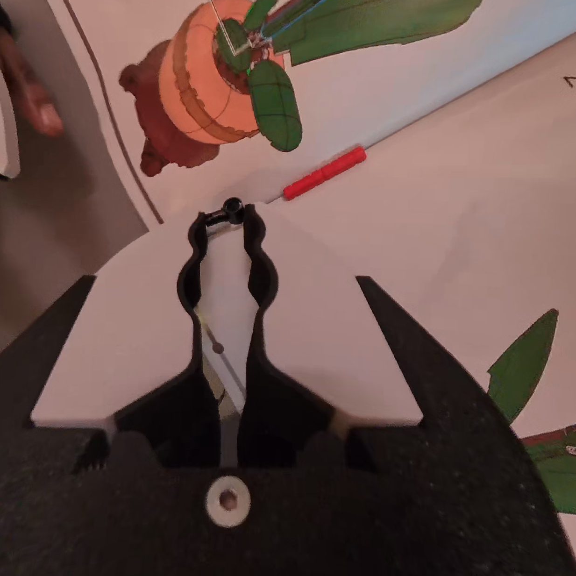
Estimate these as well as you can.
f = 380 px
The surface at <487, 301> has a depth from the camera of 5.4 in.
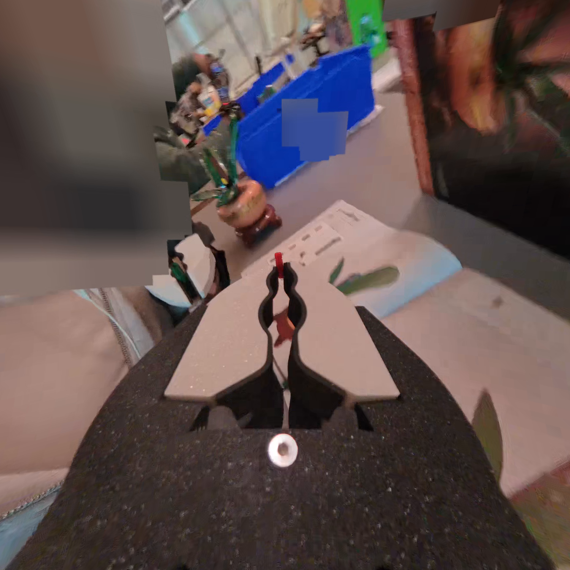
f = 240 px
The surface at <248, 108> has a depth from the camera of 51.3 in.
